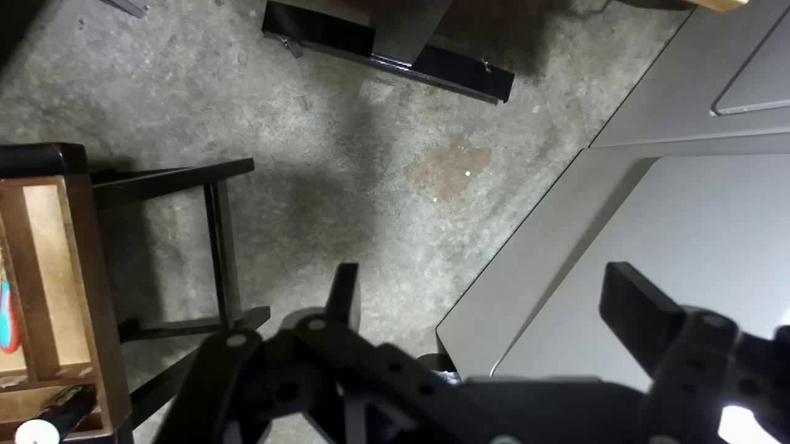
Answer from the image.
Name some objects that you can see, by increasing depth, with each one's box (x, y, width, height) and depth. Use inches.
1. black marker: [14, 385, 82, 59], 19.9 in
2. wooden tray: [0, 176, 130, 268], 21.2 in
3. red and blue tool: [0, 281, 19, 72], 21.2 in
4. black metal frame: [92, 158, 178, 271], 24.3 in
5. gray cabinet: [496, 154, 294, 236], 26.4 in
6. black metal frame: [262, 0, 252, 104], 42.4 in
7. gray cabinet: [437, 134, 353, 243], 43.0 in

